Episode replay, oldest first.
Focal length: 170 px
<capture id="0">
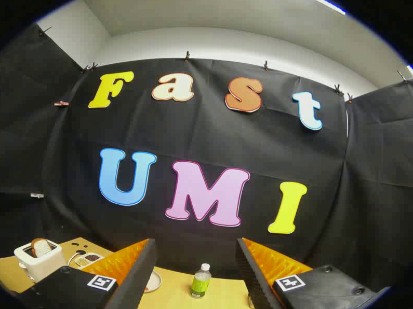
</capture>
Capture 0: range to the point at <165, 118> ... 85.3 cm
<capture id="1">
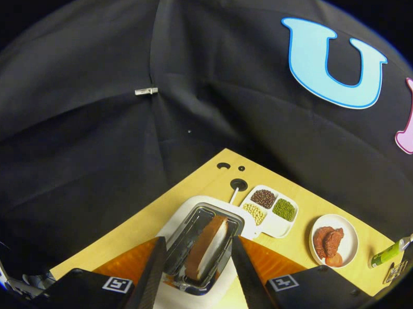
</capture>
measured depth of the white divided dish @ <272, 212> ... 41.6 cm
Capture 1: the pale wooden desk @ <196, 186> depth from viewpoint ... 50.1 cm
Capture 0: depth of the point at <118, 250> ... 72.1 cm
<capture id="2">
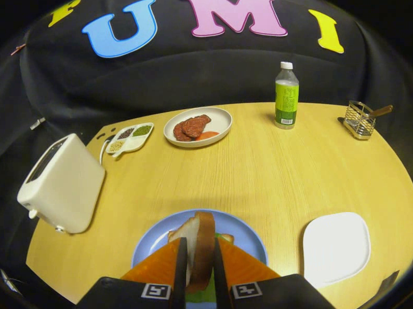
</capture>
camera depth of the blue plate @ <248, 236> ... 22.3 cm
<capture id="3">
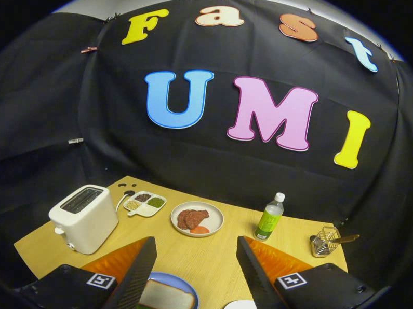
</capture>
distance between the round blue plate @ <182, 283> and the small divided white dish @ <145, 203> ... 43.6 cm
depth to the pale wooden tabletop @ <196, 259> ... 41.9 cm
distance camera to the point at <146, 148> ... 87.7 cm
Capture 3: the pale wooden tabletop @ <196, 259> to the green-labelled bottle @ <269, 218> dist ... 28.0 cm
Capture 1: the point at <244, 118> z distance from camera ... 62.1 cm
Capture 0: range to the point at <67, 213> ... 78.0 cm
